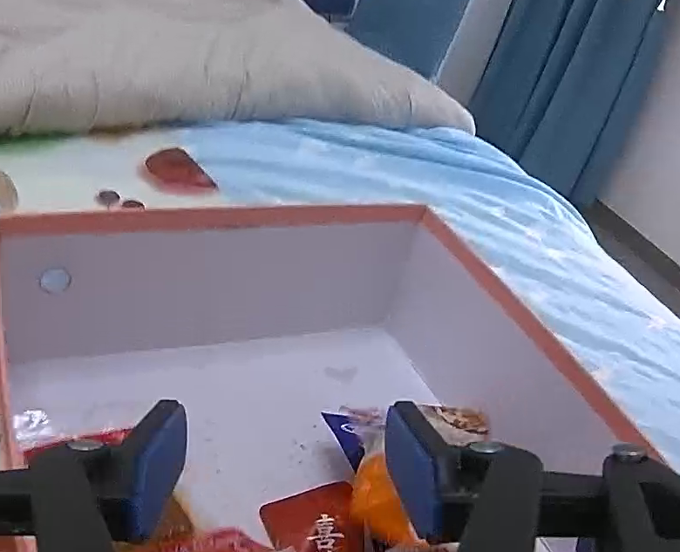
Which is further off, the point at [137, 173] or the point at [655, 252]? The point at [655, 252].
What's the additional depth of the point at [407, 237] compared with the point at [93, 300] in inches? About 3.7 inches.
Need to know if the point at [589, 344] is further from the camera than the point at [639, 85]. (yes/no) No.
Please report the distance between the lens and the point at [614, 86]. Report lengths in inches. About 81.2 inches.
